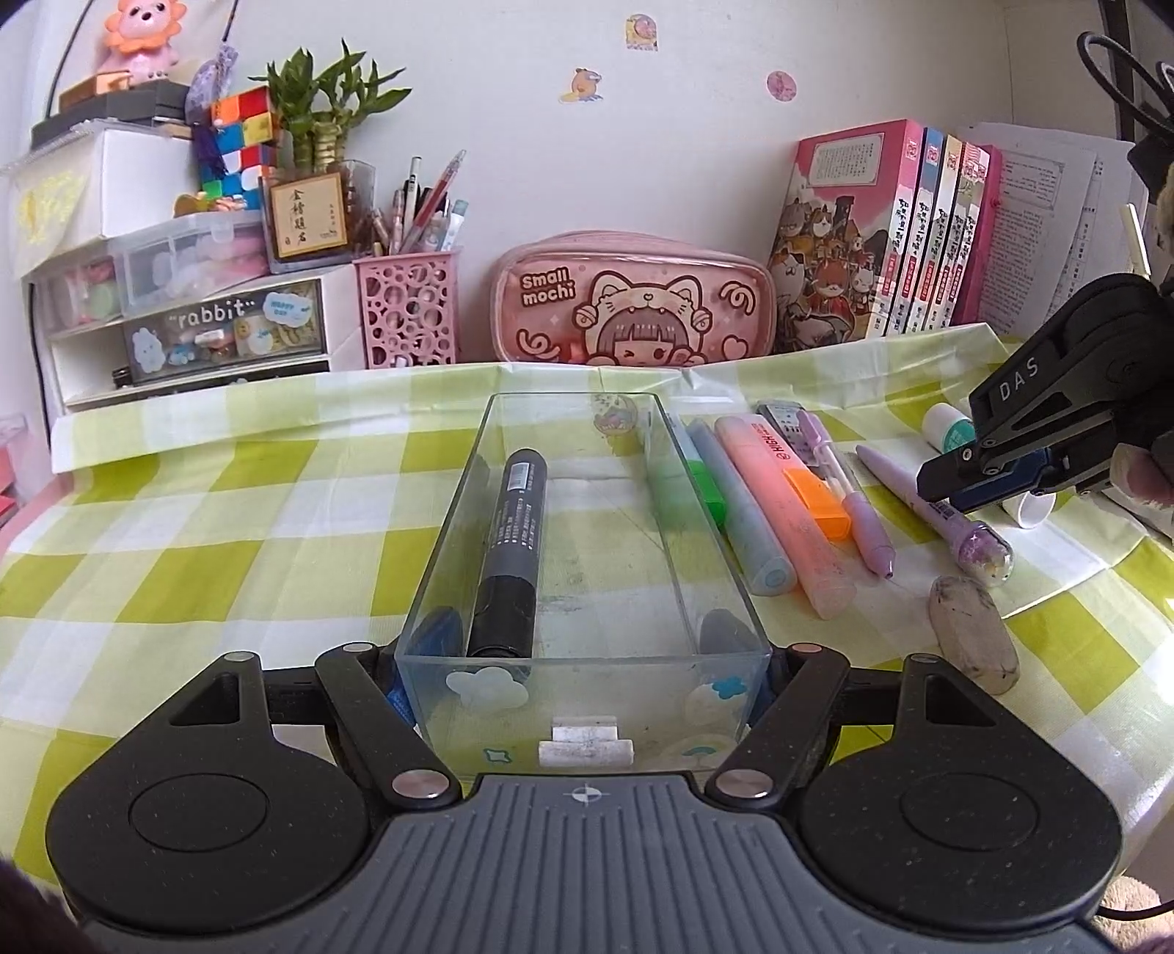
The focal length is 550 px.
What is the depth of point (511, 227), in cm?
41.9
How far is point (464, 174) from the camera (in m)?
0.388
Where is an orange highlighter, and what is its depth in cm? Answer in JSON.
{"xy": [829, 514], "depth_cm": 20.7}
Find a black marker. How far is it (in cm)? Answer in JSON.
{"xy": [507, 594], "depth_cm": 14.7}
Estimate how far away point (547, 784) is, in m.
0.060
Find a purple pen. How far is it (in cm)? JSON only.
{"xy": [980, 551], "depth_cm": 17.8}
